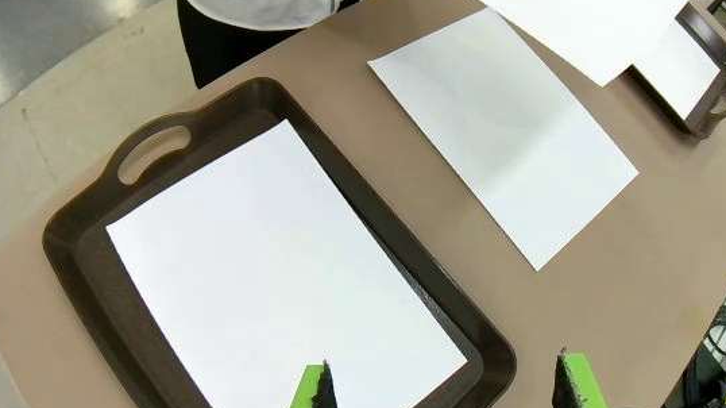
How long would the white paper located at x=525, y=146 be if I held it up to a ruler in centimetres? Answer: 29.1
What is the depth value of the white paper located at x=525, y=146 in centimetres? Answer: 54.6
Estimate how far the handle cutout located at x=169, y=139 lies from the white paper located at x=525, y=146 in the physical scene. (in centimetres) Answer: 38.6
